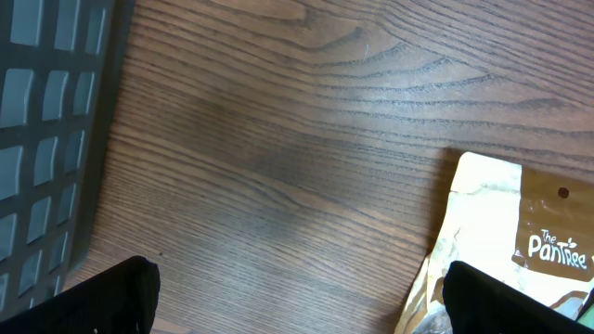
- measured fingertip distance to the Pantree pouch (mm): 174
